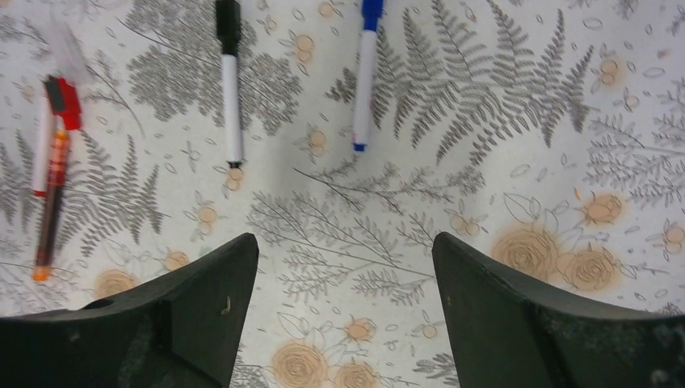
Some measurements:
Question: Compared with the white pen at (229, 74), is the blue cap at (371, 16) on the right or the left in the picture?
Answer: right

Question: Would the fingertips undershoot the level of the white pen at (229, 74) were the gripper moved 20 cm forward along its axis?
Answer: no

